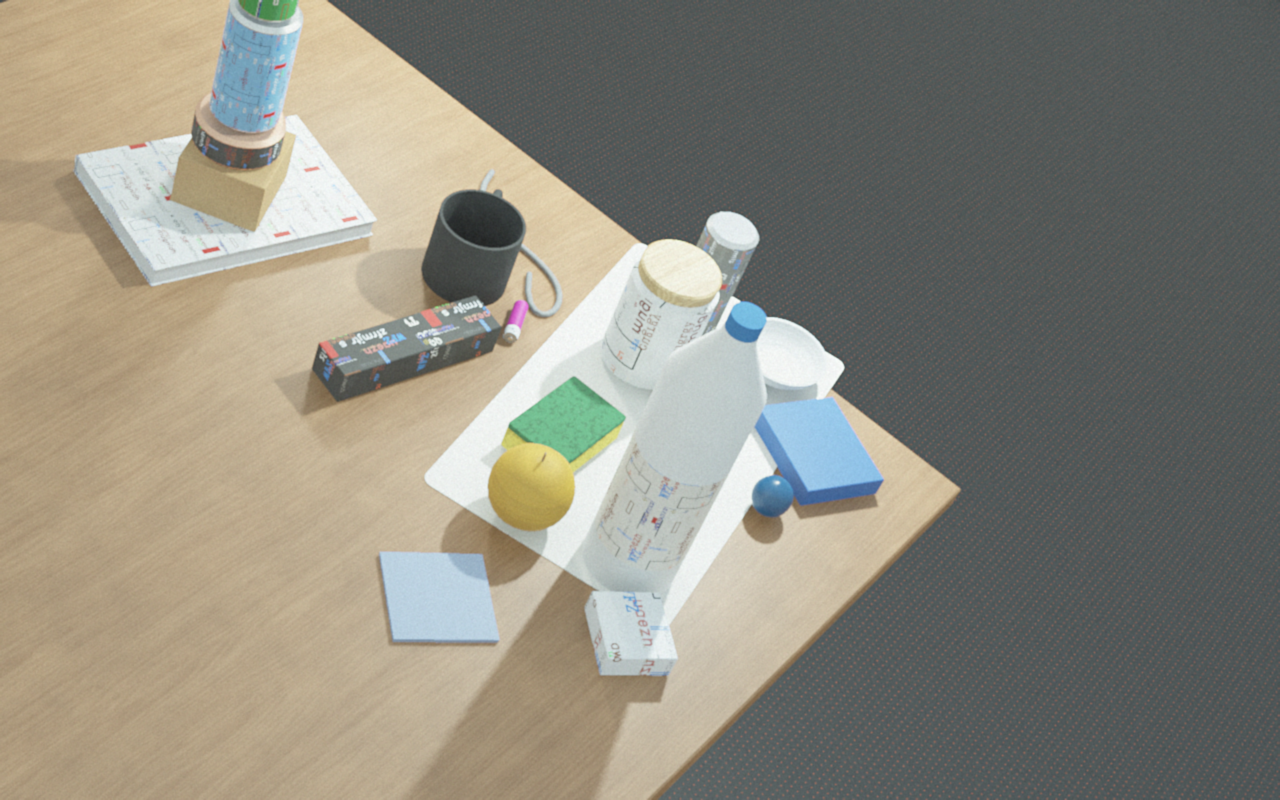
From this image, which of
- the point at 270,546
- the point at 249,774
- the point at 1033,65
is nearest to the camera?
the point at 249,774

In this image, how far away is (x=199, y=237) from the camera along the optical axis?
1.808m

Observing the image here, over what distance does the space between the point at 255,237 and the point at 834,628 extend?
127.8 cm

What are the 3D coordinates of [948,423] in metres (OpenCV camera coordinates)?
(0.514, 0.039, 3.217)

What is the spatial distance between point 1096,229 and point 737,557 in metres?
2.191

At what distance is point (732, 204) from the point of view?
3444 millimetres

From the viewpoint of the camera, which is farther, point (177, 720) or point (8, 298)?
point (8, 298)

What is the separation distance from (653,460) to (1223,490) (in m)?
2.001

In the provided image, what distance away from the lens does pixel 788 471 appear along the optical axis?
185.3 centimetres

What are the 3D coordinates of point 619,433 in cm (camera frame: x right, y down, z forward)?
(-1.9, 3.2, 183.3)

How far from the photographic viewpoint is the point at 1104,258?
145.50 inches

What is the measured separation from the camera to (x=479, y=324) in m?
1.824

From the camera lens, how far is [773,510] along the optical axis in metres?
1.795

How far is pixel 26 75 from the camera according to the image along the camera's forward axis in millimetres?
1919

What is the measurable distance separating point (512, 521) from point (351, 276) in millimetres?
338

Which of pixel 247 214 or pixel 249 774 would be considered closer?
pixel 249 774

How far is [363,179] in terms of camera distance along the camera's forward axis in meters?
1.971
